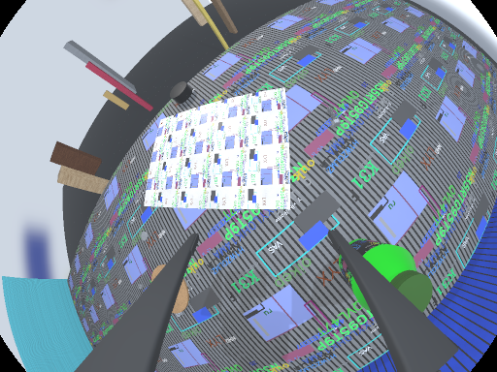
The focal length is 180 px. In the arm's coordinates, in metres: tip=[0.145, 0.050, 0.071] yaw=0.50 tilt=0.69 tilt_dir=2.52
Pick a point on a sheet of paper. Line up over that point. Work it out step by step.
Sheet of paper: at (223, 156)
Going straight down, the gripper lands at: (290, 231)
Gap right in the image: about -0.100 m
Gap up in the image: about 0.121 m
Image right, in the arm's axes = (cos(yaw), sin(yaw)) = (cos(0.50), sin(0.50)) = (0.878, 0.479)
Image up, in the arm's axes = (-sin(yaw), cos(yaw)) = (-0.479, 0.878)
Move = gap right * image right + gap up * image up = -0.100 * (0.878, 0.479) + 0.121 * (-0.479, 0.878) = (-0.146, 0.058) m
Target = tip + move = (0.145, 0.050) + (-0.146, 0.058) = (-0.001, 0.108) m
Length of the move = sqrt((-0.146)^2 + 0.058^2) = 0.157 m
Already lined up (within 0.02 m)? 0.157 >= 0.02, so no
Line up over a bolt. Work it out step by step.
Bolt: at (335, 121)
Going straight down, the gripper lands at: (290, 231)
Gap right in the image: about 0.080 m
Gap up in the image: about 0.146 m
Image right, in the arm's axes = (cos(yaw), sin(yaw)) = (cos(0.50), sin(0.50)) = (0.878, 0.479)
Image up, in the arm's axes = (-sin(yaw), cos(yaw)) = (-0.479, 0.878)
Move = gap right * image right + gap up * image up = 0.080 * (0.878, 0.479) + 0.146 * (-0.479, 0.878) = (0.000, 0.167) m
Target = tip + move = (0.145, 0.050) + (0.000, 0.167) = (0.145, 0.217) m
Length of the move = sqrt(0.000^2 + 0.167^2) = 0.167 m
Already lined up (within 0.02 m)? 0.167 >= 0.02, so no
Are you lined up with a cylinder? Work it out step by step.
Cylinder: at (181, 92)
Going straight down, the gripper lands at: (290, 231)
Gap right in the image: about -0.204 m
Gap up in the image: about 0.289 m
Image right, in the arm's axes = (cos(yaw), sin(yaw)) = (cos(0.50), sin(0.50)) = (0.878, 0.479)
Image up, in the arm's axes = (-sin(yaw), cos(yaw)) = (-0.479, 0.878)
Move = gap right * image right + gap up * image up = -0.204 * (0.878, 0.479) + 0.289 * (-0.479, 0.878) = (-0.318, 0.156) m
Target = tip + move = (0.145, 0.050) + (-0.318, 0.156) = (-0.173, 0.206) m
Length of the move = sqrt((-0.318)^2 + 0.156^2) = 0.354 m
Lined up (within 0.02 m)? 0.354 >= 0.02, so no
